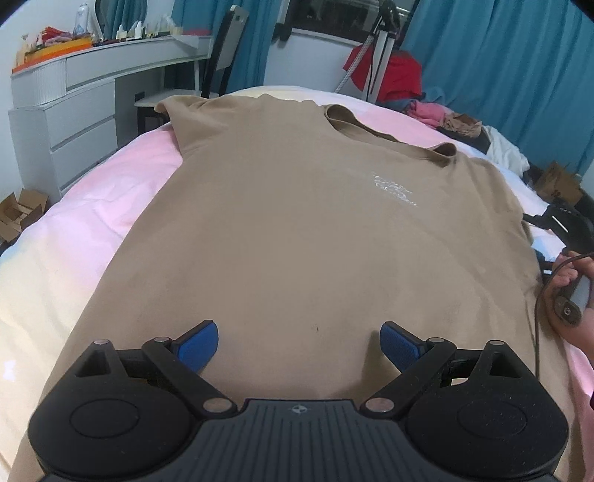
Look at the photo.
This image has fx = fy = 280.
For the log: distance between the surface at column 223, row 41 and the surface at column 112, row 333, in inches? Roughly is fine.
Approximately 49 inches
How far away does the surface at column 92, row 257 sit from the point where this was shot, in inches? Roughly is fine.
Approximately 6 inches
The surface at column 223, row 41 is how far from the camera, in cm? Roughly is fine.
Approximately 89 centimeters
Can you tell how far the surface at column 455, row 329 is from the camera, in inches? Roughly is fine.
Approximately 7 inches
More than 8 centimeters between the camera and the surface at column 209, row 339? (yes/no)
Yes
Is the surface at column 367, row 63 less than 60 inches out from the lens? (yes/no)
Yes
